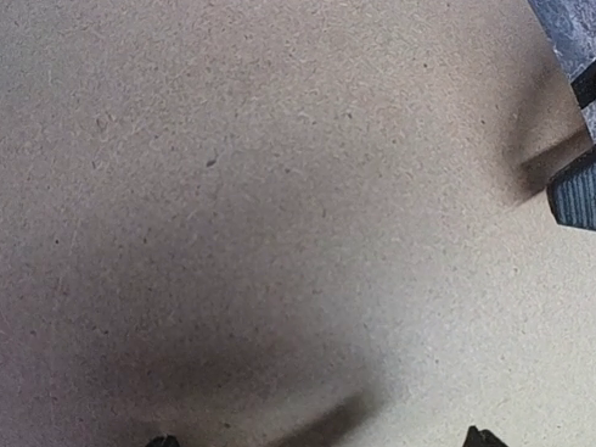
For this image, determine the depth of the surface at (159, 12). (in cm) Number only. 10.3
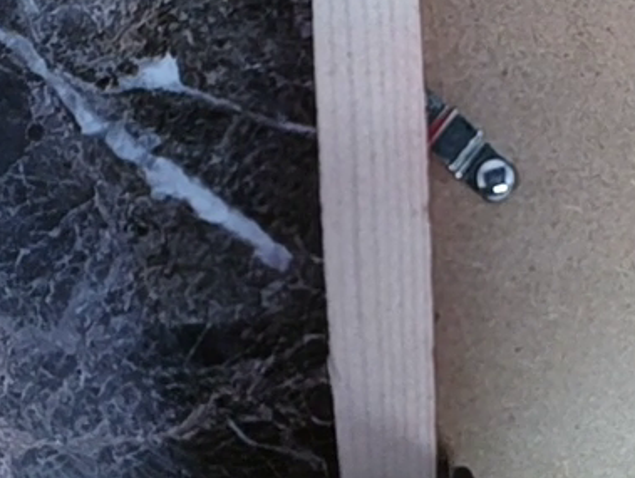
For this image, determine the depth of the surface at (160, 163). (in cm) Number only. 10.1
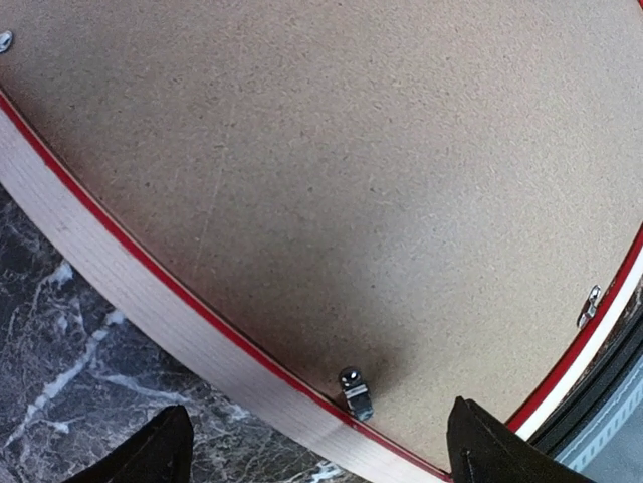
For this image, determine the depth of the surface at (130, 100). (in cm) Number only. 8.7
